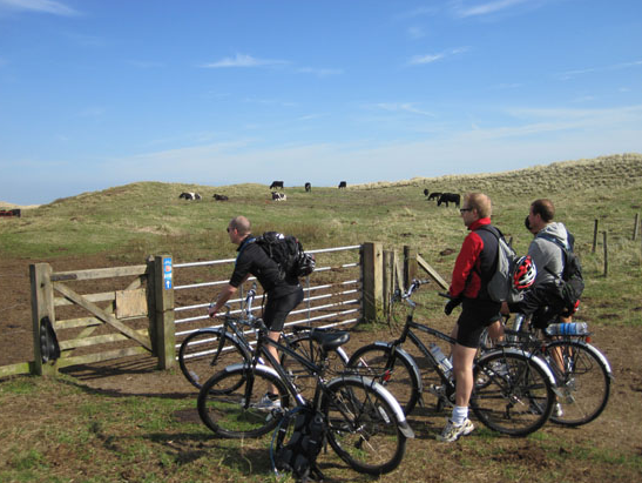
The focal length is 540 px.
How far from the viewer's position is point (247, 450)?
14.7 ft

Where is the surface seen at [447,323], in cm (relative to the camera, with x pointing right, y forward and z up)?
(233, 999, -151)

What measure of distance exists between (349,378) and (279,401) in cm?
97

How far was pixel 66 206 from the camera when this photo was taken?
4377cm

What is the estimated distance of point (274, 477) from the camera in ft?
12.9

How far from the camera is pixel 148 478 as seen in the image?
3.93 metres

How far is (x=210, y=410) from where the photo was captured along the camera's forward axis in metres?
4.82

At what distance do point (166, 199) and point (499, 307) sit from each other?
45.2 m

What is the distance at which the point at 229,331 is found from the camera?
552cm

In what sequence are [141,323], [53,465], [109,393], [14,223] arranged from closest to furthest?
1. [53,465]
2. [109,393]
3. [141,323]
4. [14,223]

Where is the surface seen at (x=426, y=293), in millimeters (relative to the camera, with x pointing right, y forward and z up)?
(2418, 12427, -1184)

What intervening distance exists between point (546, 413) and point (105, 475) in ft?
11.8

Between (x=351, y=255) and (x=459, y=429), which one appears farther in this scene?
(x=351, y=255)

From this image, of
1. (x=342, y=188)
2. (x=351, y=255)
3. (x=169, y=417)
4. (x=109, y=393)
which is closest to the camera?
(x=169, y=417)

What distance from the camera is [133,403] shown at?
5.70 m

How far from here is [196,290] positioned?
13.5m

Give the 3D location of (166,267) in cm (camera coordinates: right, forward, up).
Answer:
(-206, 720, -34)

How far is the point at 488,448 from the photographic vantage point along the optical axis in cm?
452

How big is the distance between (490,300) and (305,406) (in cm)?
172

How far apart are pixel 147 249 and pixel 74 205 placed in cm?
2727

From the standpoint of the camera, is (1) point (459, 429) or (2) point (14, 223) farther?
(2) point (14, 223)

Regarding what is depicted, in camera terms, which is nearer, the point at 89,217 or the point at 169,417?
the point at 169,417

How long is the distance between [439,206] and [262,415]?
40298 millimetres
